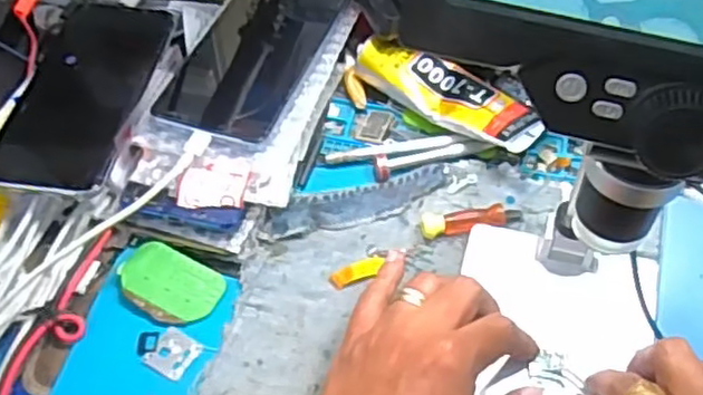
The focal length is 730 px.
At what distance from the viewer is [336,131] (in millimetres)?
525

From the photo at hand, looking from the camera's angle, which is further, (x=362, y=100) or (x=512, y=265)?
(x=362, y=100)

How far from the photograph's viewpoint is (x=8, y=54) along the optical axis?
21.93 inches

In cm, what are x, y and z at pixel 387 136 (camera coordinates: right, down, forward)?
(2.8, -4.3, 52.2)

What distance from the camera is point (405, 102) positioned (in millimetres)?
519

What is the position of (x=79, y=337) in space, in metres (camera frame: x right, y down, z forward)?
(-0.153, 0.081, 0.444)

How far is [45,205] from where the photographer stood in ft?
1.583

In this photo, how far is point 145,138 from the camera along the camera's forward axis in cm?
46.8

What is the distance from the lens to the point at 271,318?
44.2 cm

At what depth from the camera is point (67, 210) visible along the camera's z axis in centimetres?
48.9

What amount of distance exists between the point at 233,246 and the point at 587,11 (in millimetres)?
302

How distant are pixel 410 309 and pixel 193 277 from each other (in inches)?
5.87

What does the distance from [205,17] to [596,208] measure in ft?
1.140

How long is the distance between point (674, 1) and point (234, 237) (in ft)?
1.050

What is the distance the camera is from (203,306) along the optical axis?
44.6cm

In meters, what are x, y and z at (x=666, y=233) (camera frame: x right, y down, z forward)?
(0.204, 0.023, 0.445)

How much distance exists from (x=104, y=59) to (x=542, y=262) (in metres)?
0.410

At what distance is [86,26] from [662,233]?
47.4 centimetres

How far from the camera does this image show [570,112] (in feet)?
0.745
